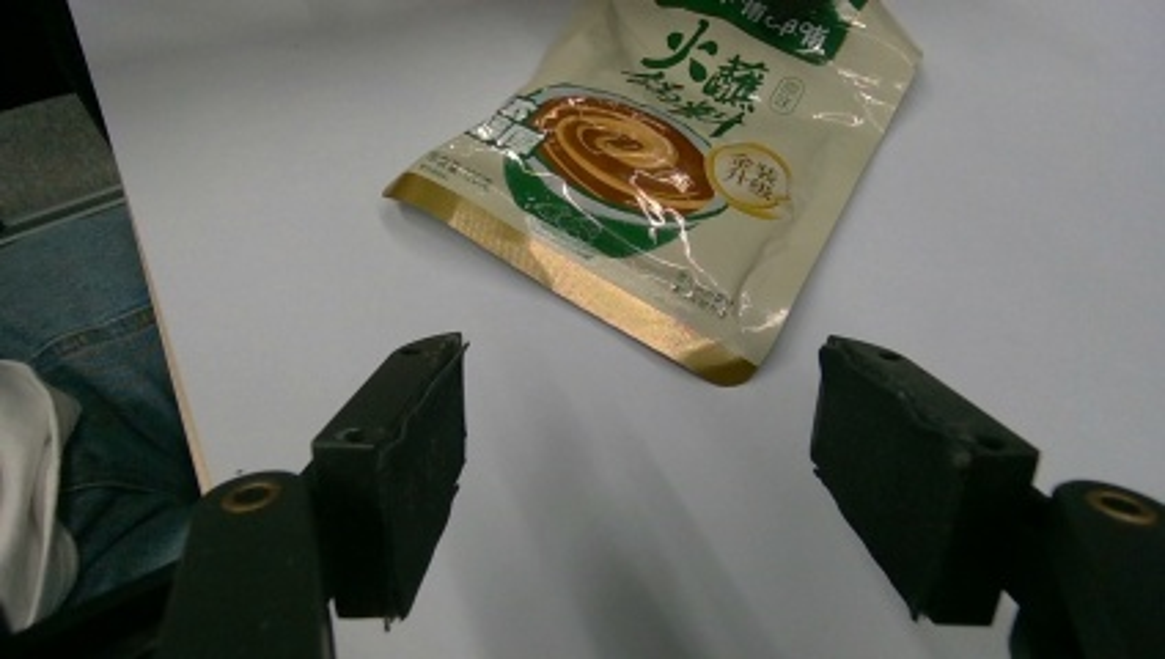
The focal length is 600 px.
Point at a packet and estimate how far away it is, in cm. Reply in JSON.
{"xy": [649, 179], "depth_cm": 17.2}
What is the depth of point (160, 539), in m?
0.272
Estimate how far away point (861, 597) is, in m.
0.130
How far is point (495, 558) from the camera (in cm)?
13.7
